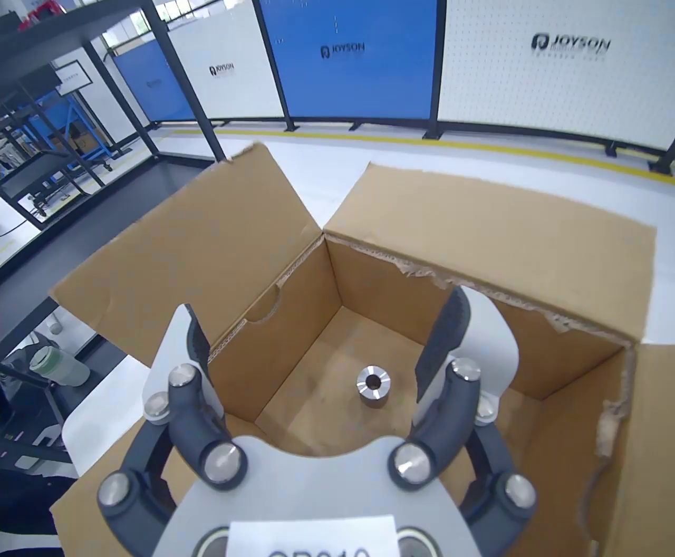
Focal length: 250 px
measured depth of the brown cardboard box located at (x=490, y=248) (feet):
0.8
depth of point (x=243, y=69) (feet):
8.0
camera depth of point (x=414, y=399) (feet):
1.1
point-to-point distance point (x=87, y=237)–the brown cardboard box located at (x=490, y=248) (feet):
2.5
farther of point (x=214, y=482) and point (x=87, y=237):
point (x=87, y=237)
